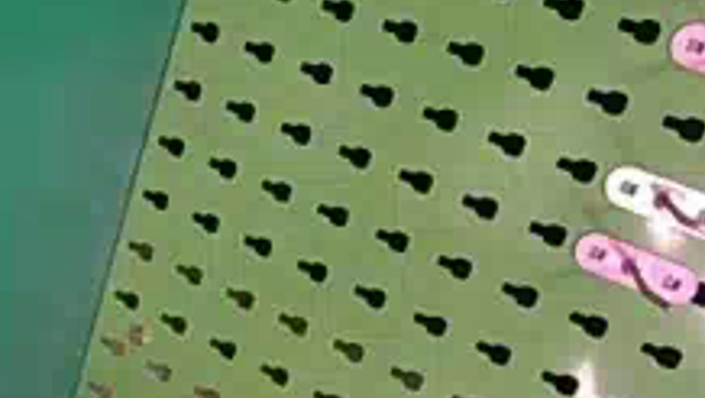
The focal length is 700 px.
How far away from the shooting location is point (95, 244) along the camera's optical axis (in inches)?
25.82

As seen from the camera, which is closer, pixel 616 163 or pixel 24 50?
pixel 24 50

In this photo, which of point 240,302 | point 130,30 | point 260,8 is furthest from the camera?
point 240,302

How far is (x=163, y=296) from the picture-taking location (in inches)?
27.29

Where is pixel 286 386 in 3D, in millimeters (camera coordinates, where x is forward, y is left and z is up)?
(676, 66, -180)

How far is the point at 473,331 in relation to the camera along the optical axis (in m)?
0.622

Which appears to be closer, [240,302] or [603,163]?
[603,163]

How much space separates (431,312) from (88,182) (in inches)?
12.75

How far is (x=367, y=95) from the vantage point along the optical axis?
617 millimetres

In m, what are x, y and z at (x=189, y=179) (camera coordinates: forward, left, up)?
(0.664, 0.160, 0.019)

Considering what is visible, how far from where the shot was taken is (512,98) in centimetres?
58.0

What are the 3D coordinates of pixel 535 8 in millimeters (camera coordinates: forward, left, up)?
(563, -141, 150)

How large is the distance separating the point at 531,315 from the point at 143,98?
1.291 feet

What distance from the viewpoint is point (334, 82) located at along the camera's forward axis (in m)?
0.613

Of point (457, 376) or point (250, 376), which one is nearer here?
point (457, 376)

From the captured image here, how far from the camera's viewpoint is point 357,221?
630mm

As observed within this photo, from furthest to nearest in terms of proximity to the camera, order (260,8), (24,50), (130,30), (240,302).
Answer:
(240,302)
(260,8)
(130,30)
(24,50)

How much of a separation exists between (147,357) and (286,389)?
0.153 m

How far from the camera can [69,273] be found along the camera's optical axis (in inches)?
24.94

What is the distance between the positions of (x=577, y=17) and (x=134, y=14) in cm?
35.8

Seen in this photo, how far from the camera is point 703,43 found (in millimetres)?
539

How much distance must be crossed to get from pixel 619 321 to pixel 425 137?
0.213 m

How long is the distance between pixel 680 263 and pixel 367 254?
24.6cm
